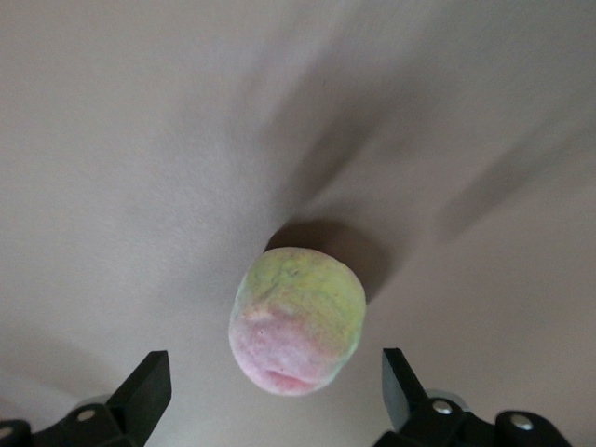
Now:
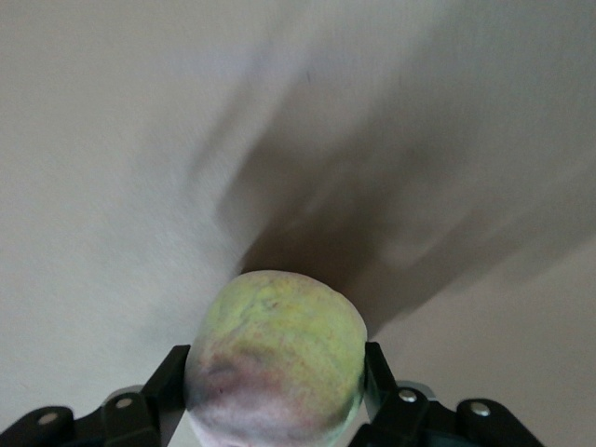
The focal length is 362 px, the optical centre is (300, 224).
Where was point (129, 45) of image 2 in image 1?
[182, 50]
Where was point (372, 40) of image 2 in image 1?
[372, 56]
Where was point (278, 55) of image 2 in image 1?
[300, 64]
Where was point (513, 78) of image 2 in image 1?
[477, 90]
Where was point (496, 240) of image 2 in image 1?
[462, 213]
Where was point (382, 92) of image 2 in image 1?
[378, 96]
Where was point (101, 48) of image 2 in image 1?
[158, 52]
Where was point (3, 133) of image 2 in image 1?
[72, 115]
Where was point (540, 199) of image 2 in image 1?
[495, 182]
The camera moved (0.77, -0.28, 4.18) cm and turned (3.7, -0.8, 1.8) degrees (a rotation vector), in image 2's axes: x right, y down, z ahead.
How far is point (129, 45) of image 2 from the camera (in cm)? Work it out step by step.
In image 1: (182, 50)
Lens distortion: small
With the camera's turn undone = (182, 50) rotated by (-3.7, 0.8, -1.8) degrees = (186, 82)
Disparity in x = 186 - 129 = 57 px
Pixels from centre = 186 - 300 = -114 px
Depth = (focal length * move right - pixels from centre * move ahead) / disparity = (362 * 0.77 - (-114) * 4.18) / 57 = (278.74 - (-476.52)) / 57 = 755.26 / 57 = 13.3 cm
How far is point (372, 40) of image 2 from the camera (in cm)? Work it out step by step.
In image 1: (372, 56)
Lens distortion: small
With the camera's turn undone = (372, 56) rotated by (-3.7, 0.8, -1.8) degrees = (370, 81)
Disparity in y = 81 - 40 = 41 px
Pixels from centre = 81 - 224 = -143 px
Depth = (focal length * move down - pixels from centre * move ahead) / disparity = (362 * (-0.28) - (-143) * 4.18) / 41 = (-101.36 - (-597.74)) / 41 = 496.38 / 41 = 12.1 cm
